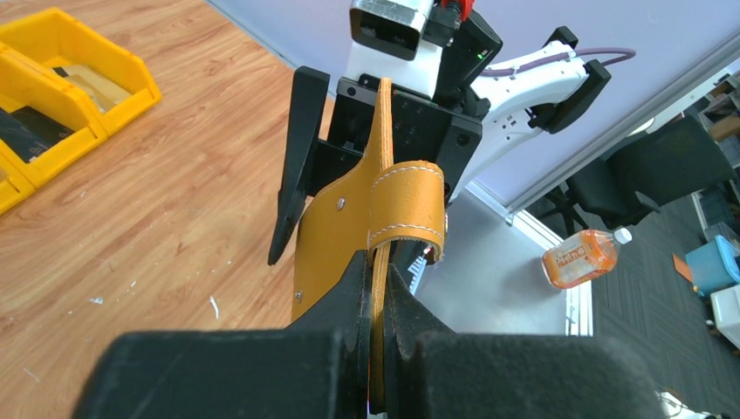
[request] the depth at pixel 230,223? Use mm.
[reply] ~605 mm
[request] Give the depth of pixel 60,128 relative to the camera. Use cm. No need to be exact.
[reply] ~54 cm
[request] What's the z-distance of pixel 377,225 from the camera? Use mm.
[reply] ~125 mm
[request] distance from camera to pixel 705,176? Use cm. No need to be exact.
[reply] ~204 cm
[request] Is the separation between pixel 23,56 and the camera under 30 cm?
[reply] No
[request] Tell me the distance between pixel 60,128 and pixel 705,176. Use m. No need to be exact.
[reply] ~2.71 m
